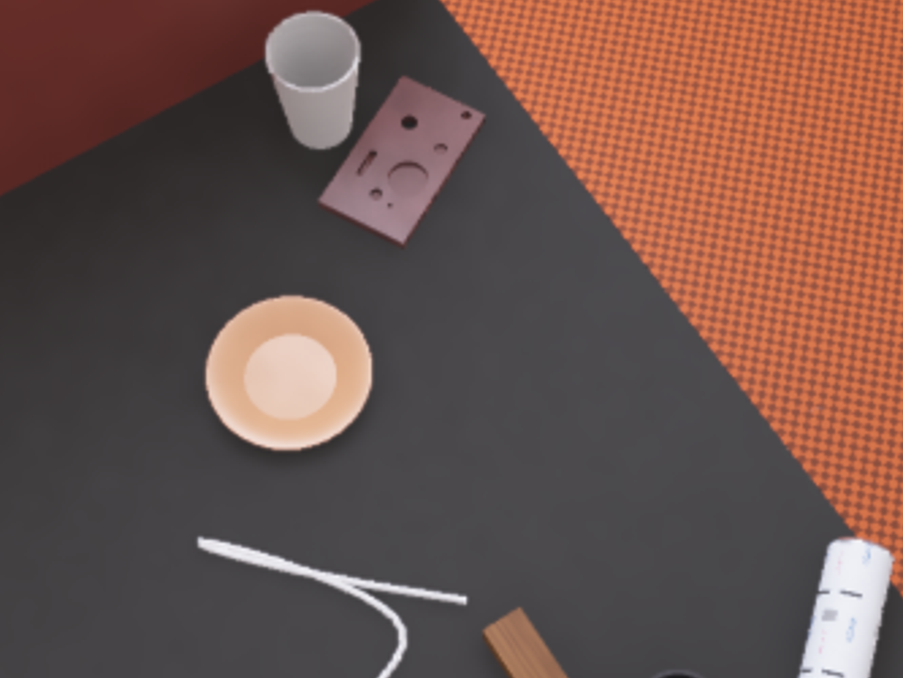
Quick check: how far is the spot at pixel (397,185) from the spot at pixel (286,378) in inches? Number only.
8.9
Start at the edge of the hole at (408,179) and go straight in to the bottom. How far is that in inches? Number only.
0.3
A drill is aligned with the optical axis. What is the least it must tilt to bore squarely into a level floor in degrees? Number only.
25
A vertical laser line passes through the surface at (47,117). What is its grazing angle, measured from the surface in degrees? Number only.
0
